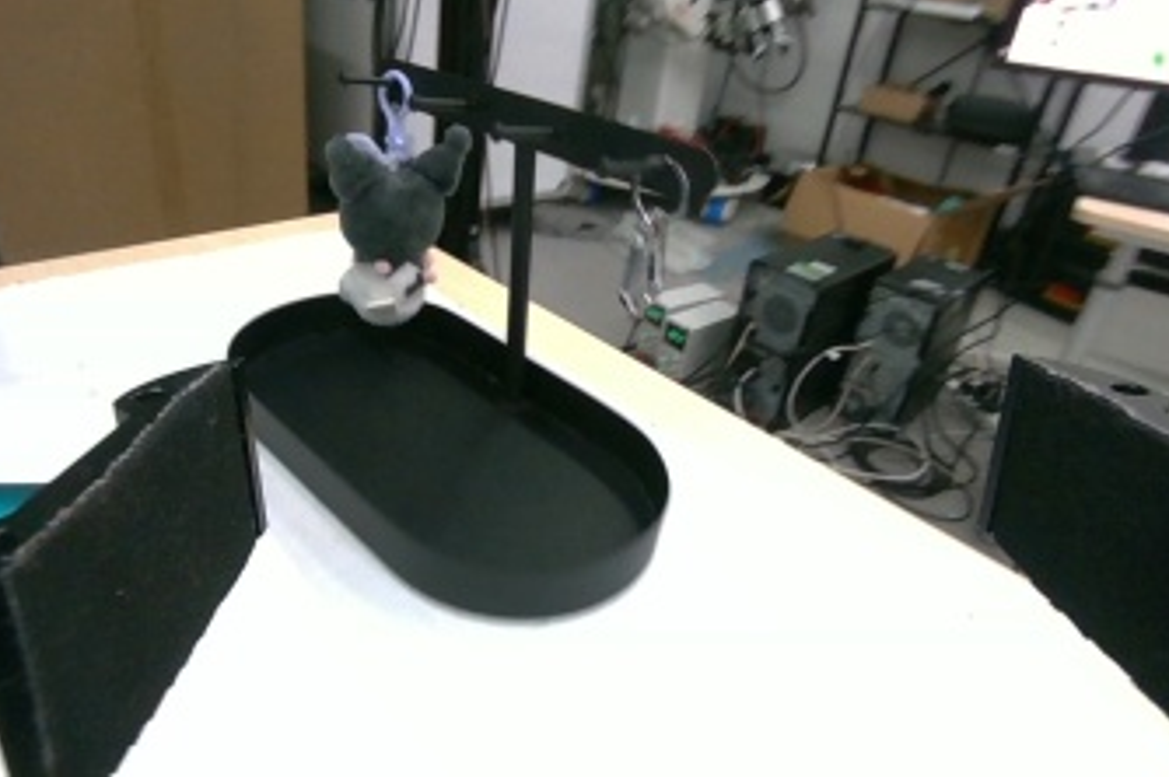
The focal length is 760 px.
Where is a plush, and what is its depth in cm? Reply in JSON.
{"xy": [393, 190], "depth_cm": 45.3}
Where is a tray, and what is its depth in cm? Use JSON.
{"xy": [491, 481], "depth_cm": 41.8}
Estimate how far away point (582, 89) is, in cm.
265.0
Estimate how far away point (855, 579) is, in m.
0.381
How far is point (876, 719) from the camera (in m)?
0.310
